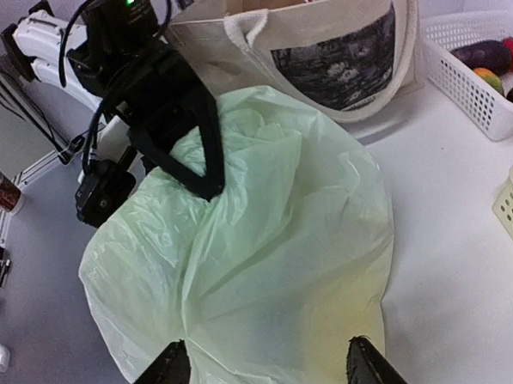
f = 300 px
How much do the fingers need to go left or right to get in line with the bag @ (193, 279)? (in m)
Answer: left: 0.043 m
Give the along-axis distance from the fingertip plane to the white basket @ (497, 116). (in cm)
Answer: 27.2 cm
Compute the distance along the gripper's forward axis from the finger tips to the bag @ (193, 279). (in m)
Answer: 0.070 m
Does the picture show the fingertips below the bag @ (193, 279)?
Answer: yes
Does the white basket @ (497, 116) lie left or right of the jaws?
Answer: right
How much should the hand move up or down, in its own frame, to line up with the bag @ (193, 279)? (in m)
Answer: down: 0.024 m
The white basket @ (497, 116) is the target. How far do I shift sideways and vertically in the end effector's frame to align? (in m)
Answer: right: 0.321 m and up: 0.062 m
